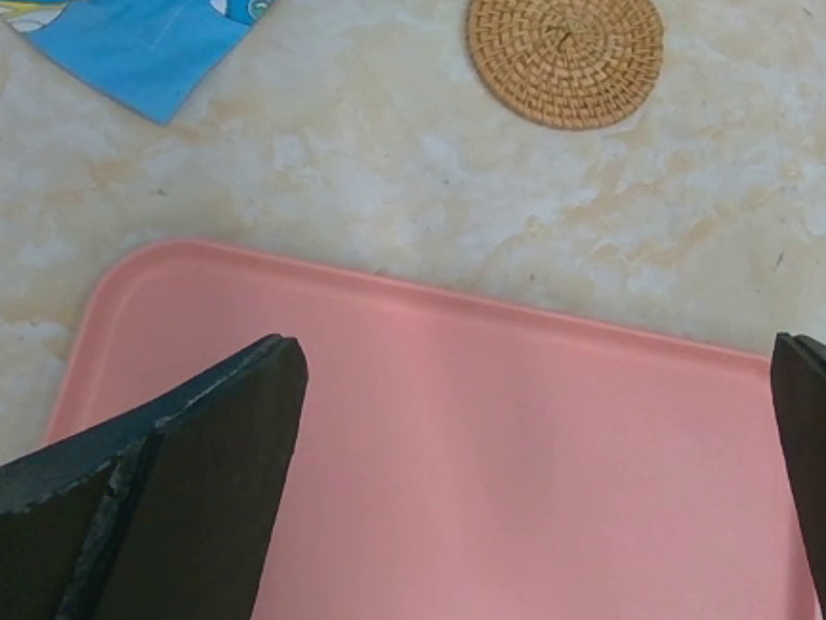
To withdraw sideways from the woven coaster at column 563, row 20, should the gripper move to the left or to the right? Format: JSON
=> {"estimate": "left"}
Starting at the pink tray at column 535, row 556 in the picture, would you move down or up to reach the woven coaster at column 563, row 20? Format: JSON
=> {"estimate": "up"}
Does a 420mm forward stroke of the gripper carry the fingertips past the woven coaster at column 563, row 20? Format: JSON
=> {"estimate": true}
